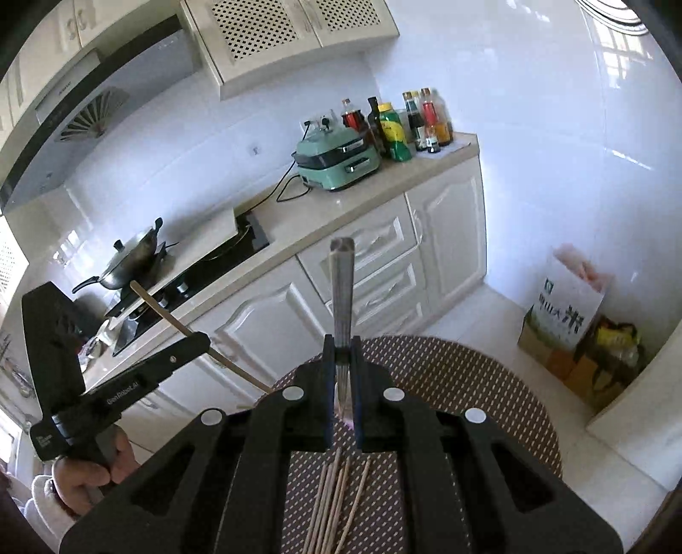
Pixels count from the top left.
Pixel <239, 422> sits 6.9 centimeters from the camera.
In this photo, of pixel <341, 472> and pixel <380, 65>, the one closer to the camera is pixel <341, 472>.
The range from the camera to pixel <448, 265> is 108.1 centimeters.
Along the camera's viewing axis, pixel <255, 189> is 113.6 centimeters out.
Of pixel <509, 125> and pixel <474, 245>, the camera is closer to pixel <509, 125>.
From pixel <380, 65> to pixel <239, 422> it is 142.5 centimeters.
